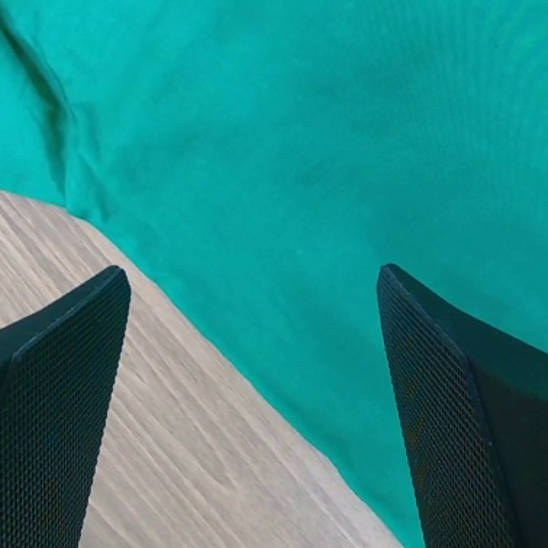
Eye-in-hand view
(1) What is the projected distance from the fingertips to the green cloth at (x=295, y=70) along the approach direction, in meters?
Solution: 0.107
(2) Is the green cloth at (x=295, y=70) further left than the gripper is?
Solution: nope
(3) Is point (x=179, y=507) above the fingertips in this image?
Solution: nope
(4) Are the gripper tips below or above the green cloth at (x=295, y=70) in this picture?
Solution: below
